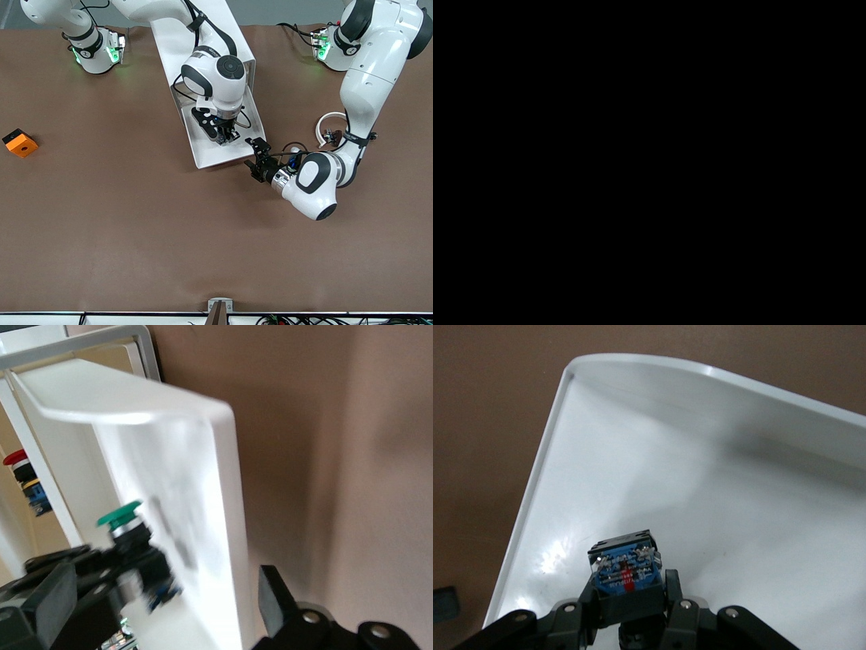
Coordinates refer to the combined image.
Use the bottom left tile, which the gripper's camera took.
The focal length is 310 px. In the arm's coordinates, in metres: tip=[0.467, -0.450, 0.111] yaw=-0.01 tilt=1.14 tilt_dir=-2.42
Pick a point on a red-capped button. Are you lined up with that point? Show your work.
Red-capped button: at (17, 458)
Going straight down, the gripper lands at: (219, 550)
Gap right in the image ≈ -0.255 m
Gap up in the image ≈ -0.072 m, after correcting for the viewing angle (in raw pixels, the point is above the landing spot)
Image right, in the arm's axes = (cos(yaw), sin(yaw)) = (cos(-0.01), sin(-0.01)) = (1.000, -0.010)
Image up, in the arm's axes = (-sin(yaw), cos(yaw)) = (0.010, 1.000)
Move = gap right * image right + gap up * image up = -0.255 * (1.000, -0.010) + (-0.072) * (0.010, 1.000) = (-0.256, -0.069) m
Goal = tip + move = (0.467, -0.450) + (-0.256, -0.069) = (0.211, -0.519) m
Length of the move = sqrt((-0.256)^2 + (-0.069)^2) = 0.265 m
Lined up (within 0.02 m)? 0.265 >= 0.02, so no
